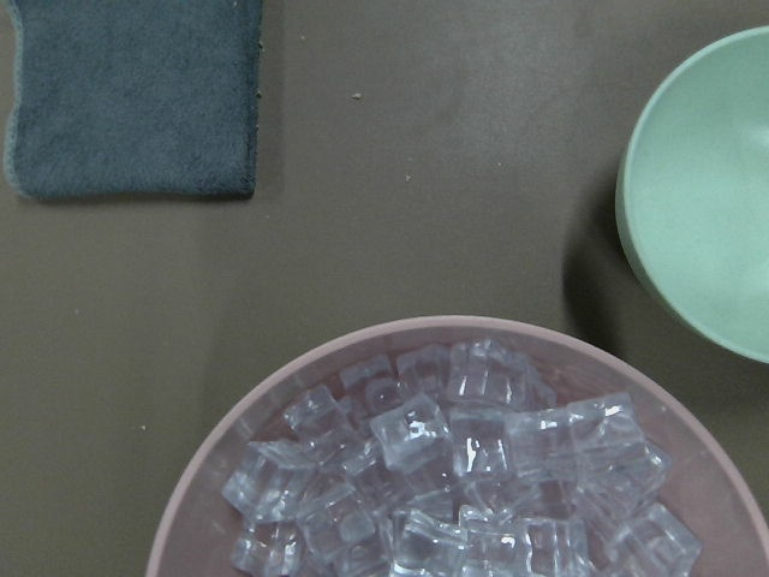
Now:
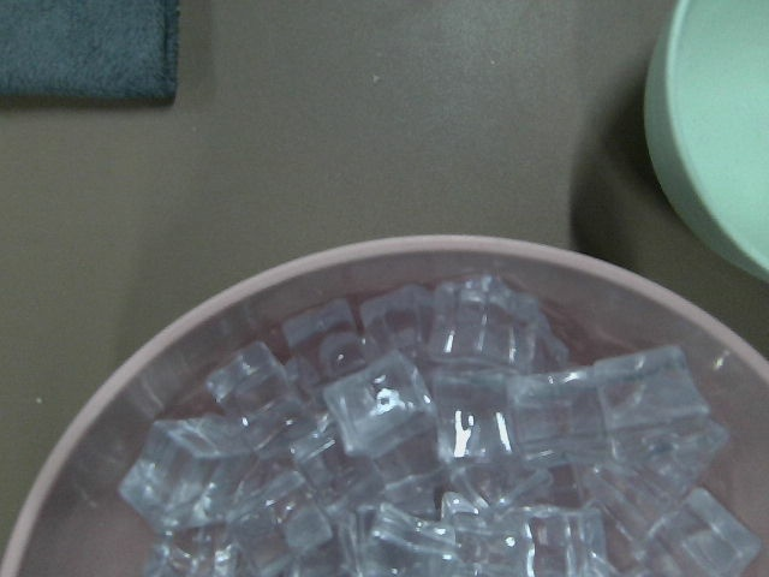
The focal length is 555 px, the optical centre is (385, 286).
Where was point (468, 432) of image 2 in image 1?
[474, 452]
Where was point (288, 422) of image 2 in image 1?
[342, 446]
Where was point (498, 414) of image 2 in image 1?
[498, 441]
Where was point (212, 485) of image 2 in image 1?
[286, 491]
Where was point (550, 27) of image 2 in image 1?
[545, 136]
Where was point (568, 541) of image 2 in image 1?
[556, 544]
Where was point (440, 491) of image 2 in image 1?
[457, 503]
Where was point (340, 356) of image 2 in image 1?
[381, 396]
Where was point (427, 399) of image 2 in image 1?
[446, 429]
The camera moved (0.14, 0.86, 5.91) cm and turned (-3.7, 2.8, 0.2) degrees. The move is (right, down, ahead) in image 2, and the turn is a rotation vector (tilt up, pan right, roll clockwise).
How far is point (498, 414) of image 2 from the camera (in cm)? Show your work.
In image 1: (498, 441)
Lens distortion: small
Without the rotation = (498, 441) rotated by (3.7, -2.8, -0.2) degrees = (469, 401)
Parallax in x = 469 − 498 = -29 px
Pixels from centre = 469 − 385 = 84 px
Depth = (focal length × move right − pixels from centre × move ahead) / parallax = (555 × 0.14 − 84 × 5.91) / (-29) = (77.7 − 496.44) / (-29) = -418.74 / (-29) = 14.4 cm
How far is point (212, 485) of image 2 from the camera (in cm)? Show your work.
In image 1: (286, 491)
Lens distortion: small
Without the rotation = (286, 491) rotated by (3.7, -2.8, -0.2) degrees = (261, 453)
Parallax in x = 261 − 212 = 49 px
Pixels from centre = 261 − 385 = -124 px
Depth = (focal length × move right − pixels from centre × move ahead) / parallax = (555 × 0.14 − (-124) × 5.91) / 49 = (77.7 − (-732.84)) / 49 = 810.54 / 49 = 16.5 cm
